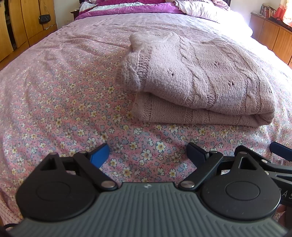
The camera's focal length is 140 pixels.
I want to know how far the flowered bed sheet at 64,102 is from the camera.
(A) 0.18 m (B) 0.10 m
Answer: (A) 0.18 m
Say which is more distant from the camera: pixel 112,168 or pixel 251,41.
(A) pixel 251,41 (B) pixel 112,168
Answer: (A) pixel 251,41
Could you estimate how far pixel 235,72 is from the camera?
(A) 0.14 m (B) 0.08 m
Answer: (A) 0.14 m
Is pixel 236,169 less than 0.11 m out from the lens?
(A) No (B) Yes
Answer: (B) Yes
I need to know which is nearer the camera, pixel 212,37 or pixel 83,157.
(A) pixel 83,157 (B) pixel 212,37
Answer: (A) pixel 83,157
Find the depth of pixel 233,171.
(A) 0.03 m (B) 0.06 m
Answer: (B) 0.06 m
